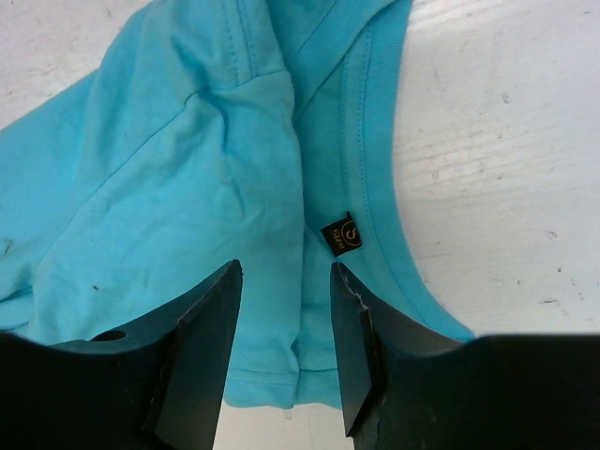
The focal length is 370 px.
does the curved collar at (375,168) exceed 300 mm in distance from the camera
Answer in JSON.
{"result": false}

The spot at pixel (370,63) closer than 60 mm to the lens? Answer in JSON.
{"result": false}

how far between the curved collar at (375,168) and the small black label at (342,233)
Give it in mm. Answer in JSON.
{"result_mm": 35}

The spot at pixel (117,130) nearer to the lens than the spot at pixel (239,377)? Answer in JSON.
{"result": true}

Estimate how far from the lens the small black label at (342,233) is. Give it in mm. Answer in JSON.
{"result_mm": 178}

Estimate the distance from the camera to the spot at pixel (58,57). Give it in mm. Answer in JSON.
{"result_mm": 178}

